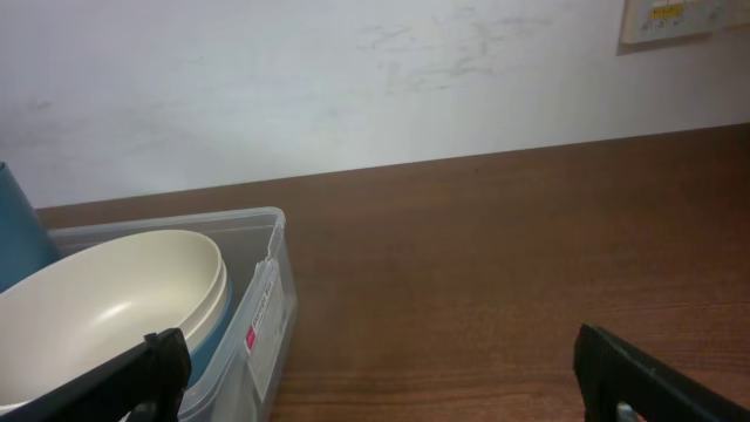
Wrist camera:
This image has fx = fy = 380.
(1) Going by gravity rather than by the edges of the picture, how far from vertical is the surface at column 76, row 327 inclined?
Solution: 18°.
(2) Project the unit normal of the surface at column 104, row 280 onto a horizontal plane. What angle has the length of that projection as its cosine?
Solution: 15°.
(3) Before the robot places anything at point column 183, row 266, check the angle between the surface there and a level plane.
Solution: 73°.
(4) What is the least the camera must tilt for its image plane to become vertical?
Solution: 29°.
